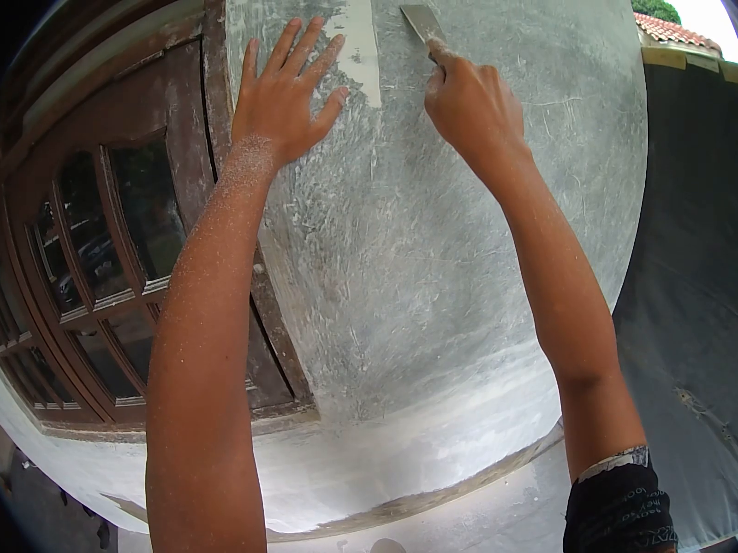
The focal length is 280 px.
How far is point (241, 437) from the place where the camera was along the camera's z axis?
0.465 feet

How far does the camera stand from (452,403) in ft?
1.888

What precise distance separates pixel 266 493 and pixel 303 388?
0.478 m

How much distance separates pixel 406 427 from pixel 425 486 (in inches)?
21.43

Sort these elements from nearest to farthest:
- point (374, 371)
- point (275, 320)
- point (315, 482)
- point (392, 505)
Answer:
point (275, 320) → point (374, 371) → point (315, 482) → point (392, 505)

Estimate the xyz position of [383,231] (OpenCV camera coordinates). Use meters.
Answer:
(0.019, -0.057, 0.357)

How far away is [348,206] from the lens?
330 mm

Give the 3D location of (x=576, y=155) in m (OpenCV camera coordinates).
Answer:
(0.368, -0.223, 0.373)

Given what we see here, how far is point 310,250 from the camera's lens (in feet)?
1.118

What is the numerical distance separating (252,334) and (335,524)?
1126mm

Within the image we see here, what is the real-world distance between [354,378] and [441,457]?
529mm

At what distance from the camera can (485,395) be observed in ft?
1.974

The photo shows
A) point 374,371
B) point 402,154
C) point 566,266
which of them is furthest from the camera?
point 374,371

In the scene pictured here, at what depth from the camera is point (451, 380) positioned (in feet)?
1.749

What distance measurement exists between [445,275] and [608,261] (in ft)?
1.680

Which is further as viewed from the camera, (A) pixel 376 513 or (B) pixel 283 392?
(A) pixel 376 513

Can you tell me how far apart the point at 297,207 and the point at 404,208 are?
13.2 centimetres

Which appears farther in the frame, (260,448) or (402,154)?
(260,448)

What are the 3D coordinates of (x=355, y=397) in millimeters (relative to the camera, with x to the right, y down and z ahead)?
(-27, 218, 481)

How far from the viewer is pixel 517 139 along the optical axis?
185 mm

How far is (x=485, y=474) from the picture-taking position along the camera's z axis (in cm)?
100.7

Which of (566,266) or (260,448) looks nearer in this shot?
(566,266)

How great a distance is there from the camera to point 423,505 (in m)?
1.017
